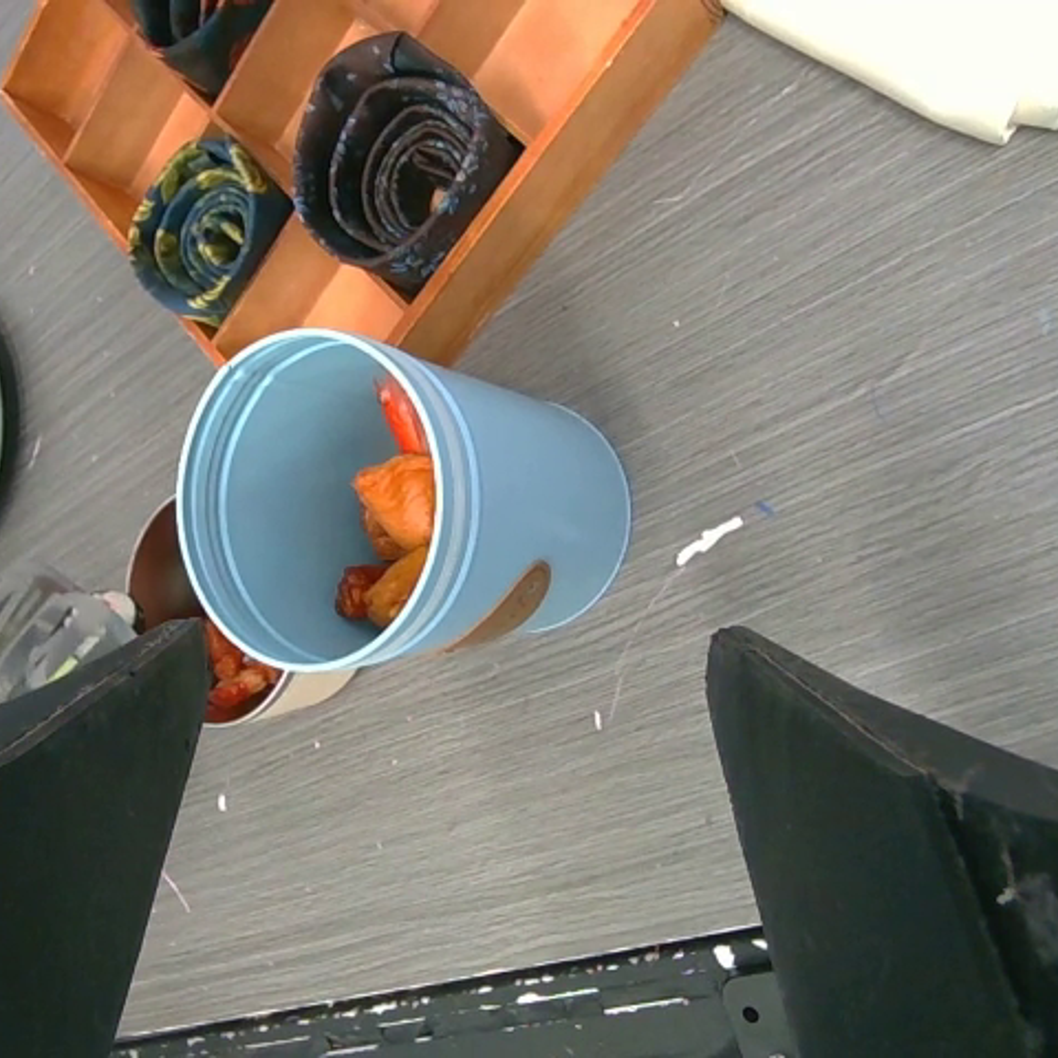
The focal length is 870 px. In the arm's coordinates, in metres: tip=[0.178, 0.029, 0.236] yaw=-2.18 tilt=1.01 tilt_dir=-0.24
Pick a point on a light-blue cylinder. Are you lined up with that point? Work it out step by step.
Light-blue cylinder: pixel (534, 519)
Going straight down, the gripper lands at: (745, 601)
Error right in the picture ≈ -0.047 m
Error up in the picture ≈ 0.031 m
Picture right, in the arm's axes = (cos(yaw), sin(yaw)) = (cos(-2.18), sin(-2.18)) = (-0.572, -0.820)
Picture up, in the arm's axes = (-sin(yaw), cos(yaw)) = (0.820, -0.572)
Move = error right · picture right + error up · picture up = -0.047 · (-0.572, -0.820) + 0.031 · (0.820, -0.572) = (0.052, 0.021) m
Goal = tip + move = (0.178, 0.029) + (0.052, 0.021) = (0.230, 0.050) m
Distance to move = √(0.052² + 0.021²) = 0.056 m
Lined up (within 0.02 m)? 0.056 ≥ 0.02, so no
